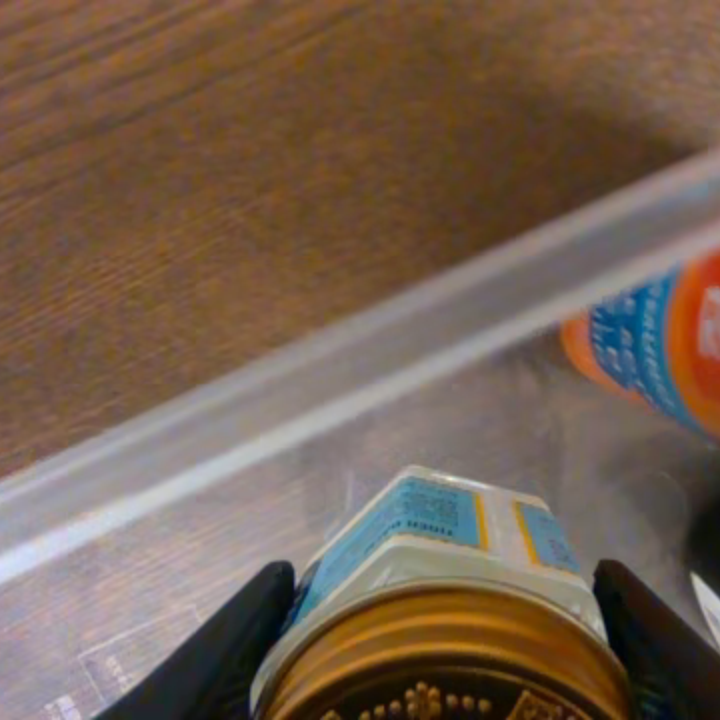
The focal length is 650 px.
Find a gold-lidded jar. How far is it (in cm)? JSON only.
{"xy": [441, 649], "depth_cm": 5.8}
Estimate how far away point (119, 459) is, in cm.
14.5
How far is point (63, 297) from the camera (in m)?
0.140
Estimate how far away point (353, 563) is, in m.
0.076
